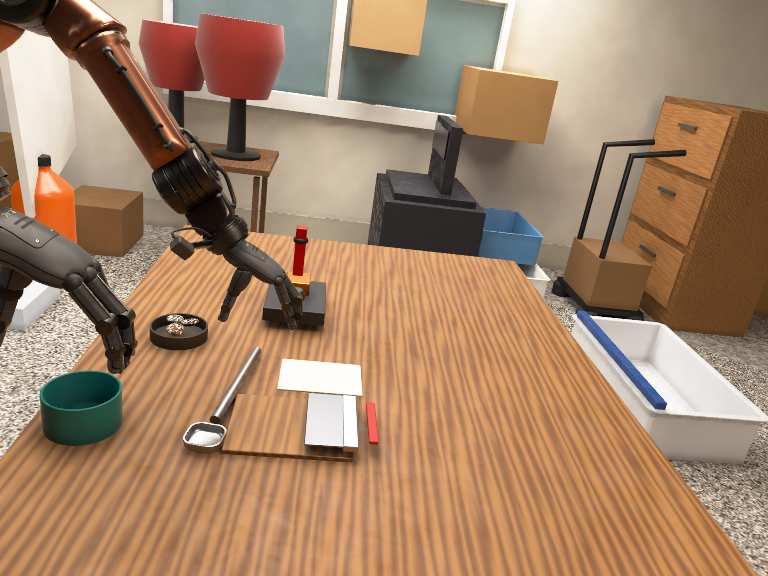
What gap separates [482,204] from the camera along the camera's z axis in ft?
13.439

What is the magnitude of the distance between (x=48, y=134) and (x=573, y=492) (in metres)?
2.945

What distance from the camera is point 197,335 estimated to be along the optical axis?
1.071m

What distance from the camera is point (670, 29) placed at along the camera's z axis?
12.292ft

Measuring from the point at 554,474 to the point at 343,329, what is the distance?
1.670 ft

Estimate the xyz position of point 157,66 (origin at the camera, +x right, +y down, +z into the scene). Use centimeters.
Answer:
(-116.9, -114.3, 313.4)

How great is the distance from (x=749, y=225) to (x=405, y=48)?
6.928ft

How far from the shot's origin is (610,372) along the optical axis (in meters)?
2.569

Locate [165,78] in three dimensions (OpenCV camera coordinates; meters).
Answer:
(-1.139, -1.092, 3.165)

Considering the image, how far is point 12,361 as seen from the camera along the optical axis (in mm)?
2325

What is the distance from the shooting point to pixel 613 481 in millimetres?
890

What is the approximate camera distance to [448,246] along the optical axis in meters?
3.311

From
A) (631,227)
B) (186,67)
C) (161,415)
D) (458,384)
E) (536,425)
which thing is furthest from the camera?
(631,227)

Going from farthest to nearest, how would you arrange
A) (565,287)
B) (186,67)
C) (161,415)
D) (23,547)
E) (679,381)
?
1. (565,287)
2. (186,67)
3. (679,381)
4. (161,415)
5. (23,547)

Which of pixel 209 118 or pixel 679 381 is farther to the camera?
pixel 209 118

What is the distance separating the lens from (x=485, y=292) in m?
1.525

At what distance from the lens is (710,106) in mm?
3329

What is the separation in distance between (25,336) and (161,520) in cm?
217.5

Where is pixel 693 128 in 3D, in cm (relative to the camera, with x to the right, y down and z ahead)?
(173.5, -89.4, 340.4)

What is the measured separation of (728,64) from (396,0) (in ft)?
7.295

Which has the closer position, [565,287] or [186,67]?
[186,67]

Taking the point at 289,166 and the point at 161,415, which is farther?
the point at 289,166

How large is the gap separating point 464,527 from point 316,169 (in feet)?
11.095
